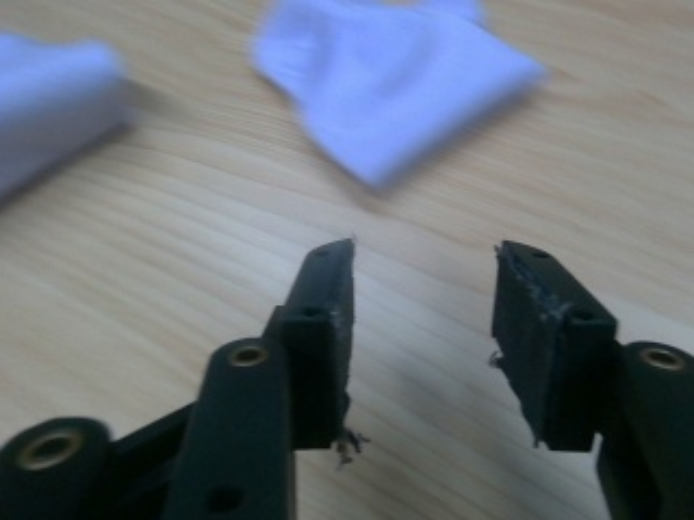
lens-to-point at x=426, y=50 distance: 18 centimeters
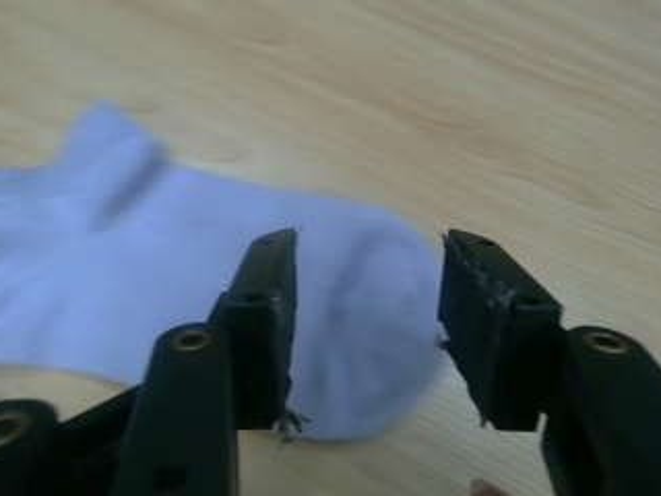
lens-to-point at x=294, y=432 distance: 14 centimeters
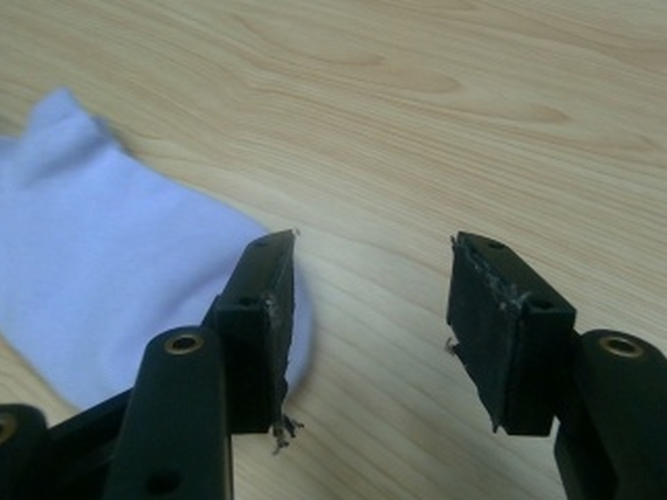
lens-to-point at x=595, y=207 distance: 17 centimeters
